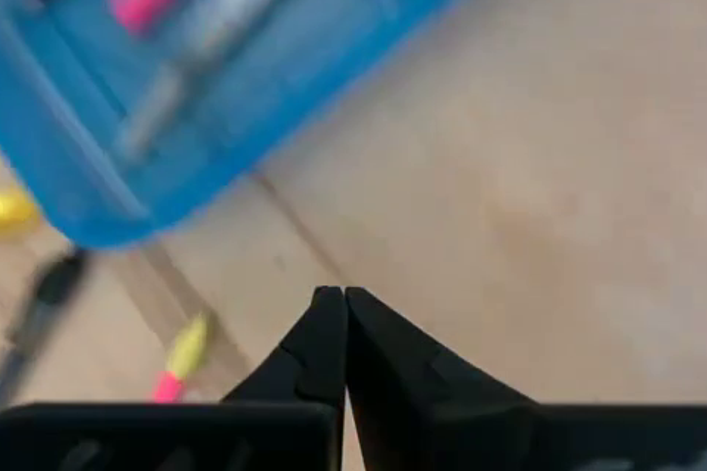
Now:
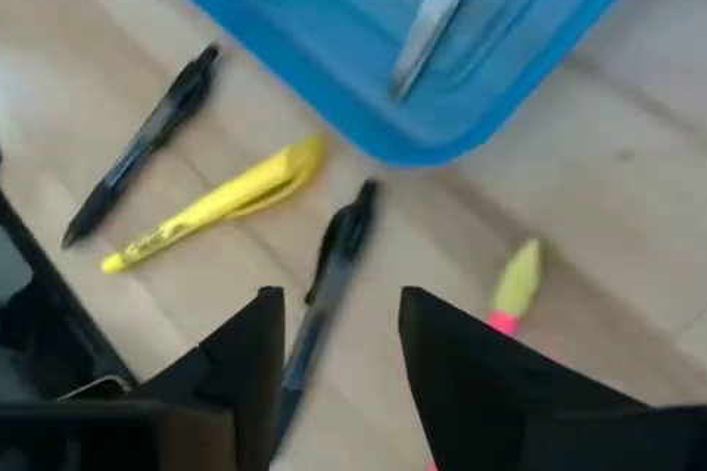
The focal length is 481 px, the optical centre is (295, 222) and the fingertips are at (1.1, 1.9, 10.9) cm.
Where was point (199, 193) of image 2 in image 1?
out of view
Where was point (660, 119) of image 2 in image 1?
[306, 243]
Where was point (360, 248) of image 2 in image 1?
[66, 295]
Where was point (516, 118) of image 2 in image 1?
[211, 210]
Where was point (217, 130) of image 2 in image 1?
out of view
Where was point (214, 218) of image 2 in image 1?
out of view
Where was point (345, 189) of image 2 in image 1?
[60, 240]
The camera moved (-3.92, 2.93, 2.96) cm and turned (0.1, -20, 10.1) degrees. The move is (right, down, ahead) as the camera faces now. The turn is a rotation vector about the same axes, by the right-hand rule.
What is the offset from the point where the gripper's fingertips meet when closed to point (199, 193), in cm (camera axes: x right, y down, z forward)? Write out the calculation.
Same point in image 1: out of view, so can't triangulate
Depth by eye ≈ 22.7 cm
Right of the camera = (x - centre x) · depth / focal length = (199 - 295) · 22.7 / 481 = -4.5 cm
Down from the camera = (y - centre y) · depth / focal length = (193 - 222) · 22.7 / 481 = -1.4 cm
Offset = (right, down, depth) - fingertips = (-4.5, -1.4, 22.7) - (1.1, 1.9, 10.9) = (-5.6, -3.3, 11.8) cm
Is that point where the fingertips would close? no
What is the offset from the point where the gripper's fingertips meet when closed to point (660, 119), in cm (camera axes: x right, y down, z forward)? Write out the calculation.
Same point in image 1: (306, 243)
Lens distortion: small
Without the rotation = (306, 243) rotated by (-0.1, 20, -10.1) degrees = (486, 227)
Shift in x = 486 - 660 = -174 px
Pixels from centre = 486 - 295 = 191 px
Depth = (focal length · move right - pixels from centre · move ahead) / shift = (481 · (-3.92) - 191 · 2.96) / (-174) = (-1885.52 - 565.36) / (-174) = -2450.88 / (-174) = 14.1 cm
Right of the camera ≈ 10.9 cm
Down from the camera ≈ -3.0 cm
Offset = (right, down, depth) - fingertips = (10.9, -3.0, 14.1) - (1.1, 1.9, 10.9) = (9.8, -4.9, 3.2) cm
Is that point where the fingertips would close? no
